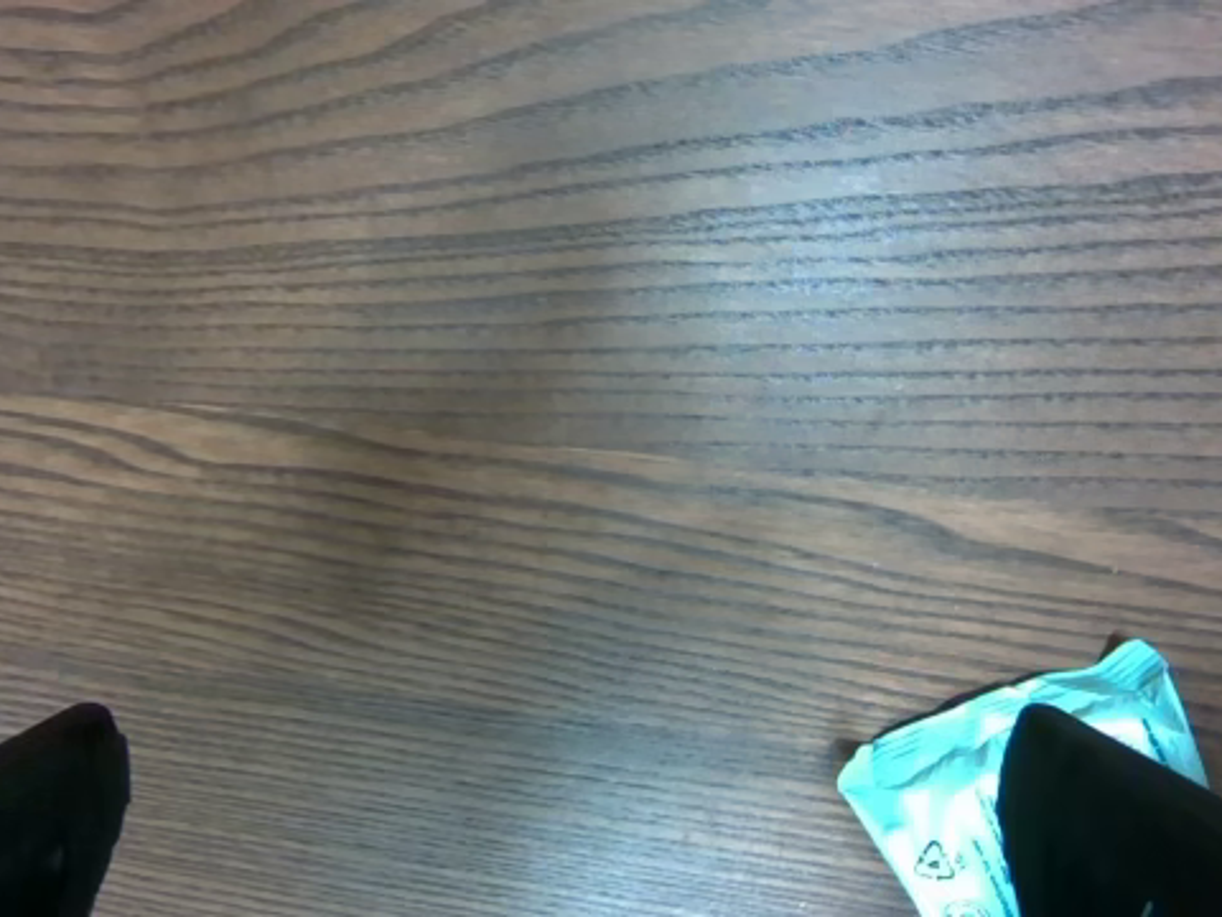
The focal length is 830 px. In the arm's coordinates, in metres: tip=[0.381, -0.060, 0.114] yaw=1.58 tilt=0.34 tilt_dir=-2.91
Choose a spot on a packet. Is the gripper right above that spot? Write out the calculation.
Packet: at (917, 780)
Where the gripper would land: (582, 534)
Error right in the picture ≈ 0.088 m
Error up in the picture ≈ -0.062 m
Picture right, in the arm's axes = (cos(yaw), sin(yaw)) = (cos(1.58), sin(1.58)) = (-0.009, 1.000)
Picture up, in the arm's axes = (-sin(yaw), cos(yaw)) = (-1.000, -0.009)
Move = error right × picture right + error up × picture up = 0.088 × (-0.009, 1.000) + (-0.062) × (-1.000, -0.009) = (0.061, 0.089) m
Target = tip + move = (0.381, -0.060) + (0.061, 0.089) = (0.442, 0.029) m
Length of the move = √(0.061² + 0.089²) = 0.108 m
Lined up (within 0.02 m)? 0.108 ≥ 0.02, so no
